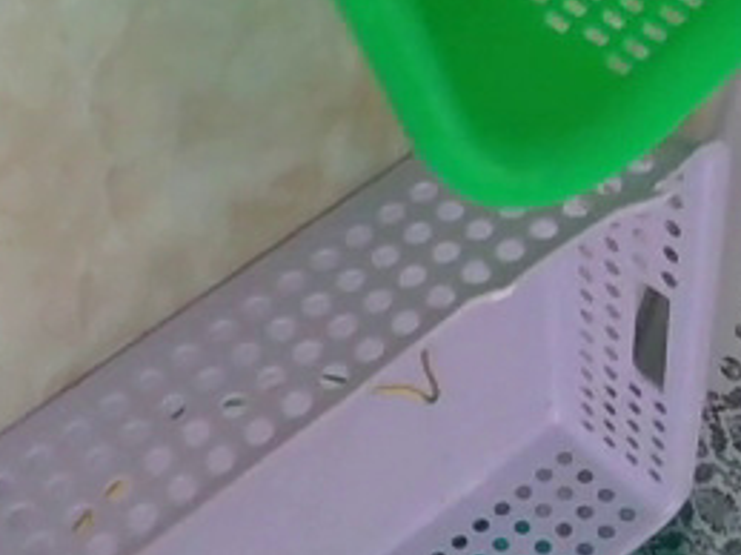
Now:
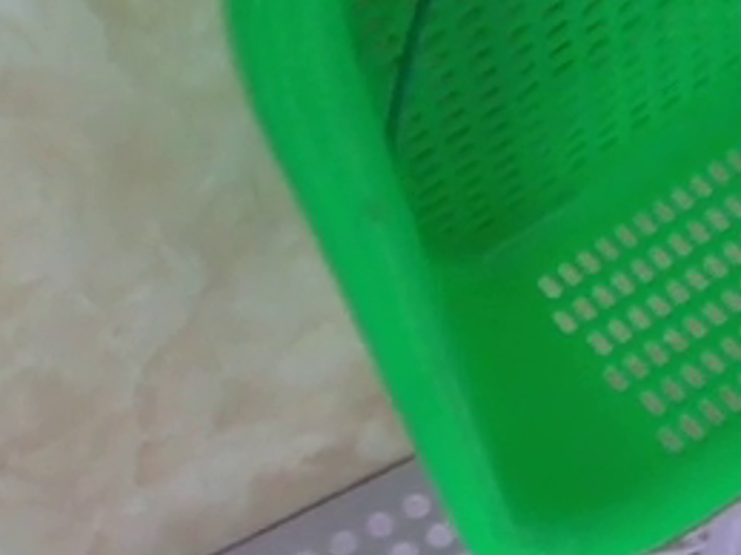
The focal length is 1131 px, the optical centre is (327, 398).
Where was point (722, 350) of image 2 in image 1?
out of view
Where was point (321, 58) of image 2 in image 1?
out of view
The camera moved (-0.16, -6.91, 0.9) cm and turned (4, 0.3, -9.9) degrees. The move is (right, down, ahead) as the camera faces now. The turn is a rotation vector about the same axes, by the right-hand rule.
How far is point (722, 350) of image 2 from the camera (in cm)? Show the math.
In image 1: out of view, so can't triangulate
Depth: about 32.8 cm
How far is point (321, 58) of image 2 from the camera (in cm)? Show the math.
In image 1: out of view, so can't triangulate
Depth: about 15.4 cm
